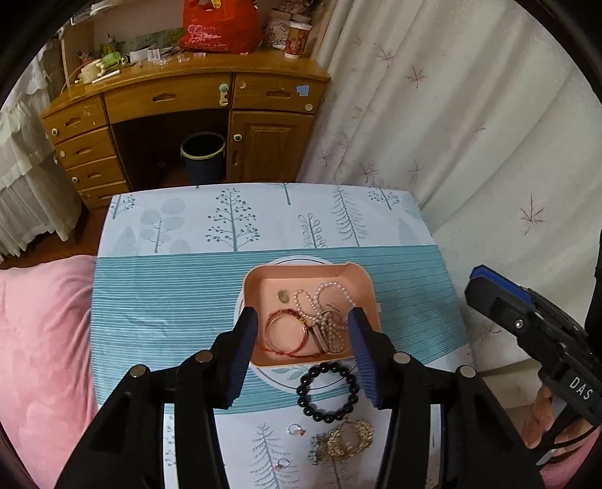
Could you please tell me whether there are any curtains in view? Yes, there are.
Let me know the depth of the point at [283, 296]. approx. 32cm
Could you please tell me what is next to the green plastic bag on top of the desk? The plastic bag on the desk is actually red rather than green, and there are paper cups next to it.
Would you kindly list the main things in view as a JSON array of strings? ["wooden desk", "red plastic bag", "paper cup", "waste bin", "curtain", "pink bedding", "table with a patterned cover", "pink tray", "pearl necklace", "red bangle", "black bead bracelet", "gold-coloured jewellery", "rings", "black gripper", "hand"]
